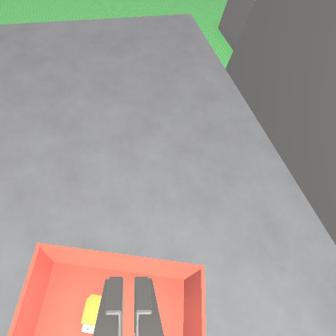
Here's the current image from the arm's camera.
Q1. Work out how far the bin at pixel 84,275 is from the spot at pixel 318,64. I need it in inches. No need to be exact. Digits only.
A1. 24

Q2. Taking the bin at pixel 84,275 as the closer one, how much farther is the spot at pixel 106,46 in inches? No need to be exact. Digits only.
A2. 9

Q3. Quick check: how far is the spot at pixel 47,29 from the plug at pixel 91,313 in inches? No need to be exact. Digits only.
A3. 22

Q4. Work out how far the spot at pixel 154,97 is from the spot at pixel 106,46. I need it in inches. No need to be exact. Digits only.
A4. 7

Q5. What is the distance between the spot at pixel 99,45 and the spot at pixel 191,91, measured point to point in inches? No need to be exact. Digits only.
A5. 9

